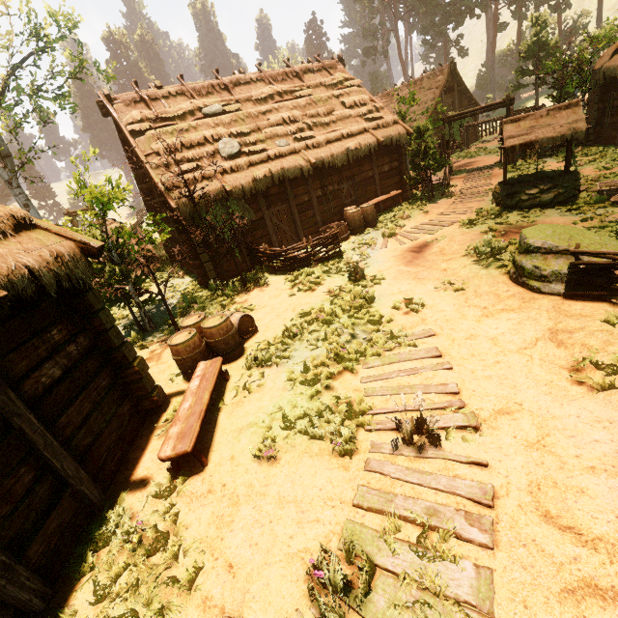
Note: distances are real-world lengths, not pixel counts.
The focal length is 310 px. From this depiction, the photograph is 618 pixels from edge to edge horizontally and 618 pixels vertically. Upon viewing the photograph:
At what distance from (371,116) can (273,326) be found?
12952mm

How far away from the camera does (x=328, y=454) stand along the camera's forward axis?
4402 mm

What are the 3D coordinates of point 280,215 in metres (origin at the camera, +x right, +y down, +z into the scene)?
(-1.28, -4.18, 13.86)

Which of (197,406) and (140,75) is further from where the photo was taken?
(140,75)

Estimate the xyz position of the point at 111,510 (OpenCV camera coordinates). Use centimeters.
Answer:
(-281, 287, 440)

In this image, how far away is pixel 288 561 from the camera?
3408 millimetres

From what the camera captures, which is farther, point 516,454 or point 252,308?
point 252,308

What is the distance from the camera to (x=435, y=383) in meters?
5.09

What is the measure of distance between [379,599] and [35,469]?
169 inches

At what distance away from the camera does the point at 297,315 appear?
8109 millimetres

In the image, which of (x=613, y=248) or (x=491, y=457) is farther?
(x=613, y=248)

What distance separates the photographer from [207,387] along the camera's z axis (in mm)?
5605

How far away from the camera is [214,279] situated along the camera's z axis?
12.6 metres

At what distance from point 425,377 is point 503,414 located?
1.23 m

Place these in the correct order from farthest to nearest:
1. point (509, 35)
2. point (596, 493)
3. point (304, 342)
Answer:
point (509, 35)
point (304, 342)
point (596, 493)

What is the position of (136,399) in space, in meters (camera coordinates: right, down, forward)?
(-3.36, 1.76, 6.03)

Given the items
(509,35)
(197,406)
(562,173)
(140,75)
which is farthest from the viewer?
(509,35)

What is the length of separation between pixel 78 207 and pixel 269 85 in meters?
84.6

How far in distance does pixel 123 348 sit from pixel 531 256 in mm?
8289

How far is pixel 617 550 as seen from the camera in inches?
113

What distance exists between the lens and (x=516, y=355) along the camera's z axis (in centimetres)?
540

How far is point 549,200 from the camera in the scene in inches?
401

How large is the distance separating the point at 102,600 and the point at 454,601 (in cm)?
373
